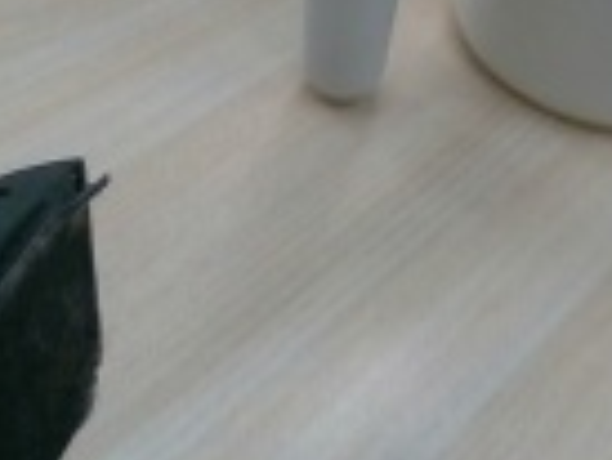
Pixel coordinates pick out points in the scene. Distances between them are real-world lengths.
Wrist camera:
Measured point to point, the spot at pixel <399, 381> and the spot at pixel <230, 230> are 1.7 inches apart.
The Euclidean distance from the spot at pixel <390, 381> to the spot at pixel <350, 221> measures 1.4 inches.
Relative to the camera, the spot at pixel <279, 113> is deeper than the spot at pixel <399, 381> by 1.4 inches.
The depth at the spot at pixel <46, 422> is 3.4 inches.
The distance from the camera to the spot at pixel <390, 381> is 6.5 inches.
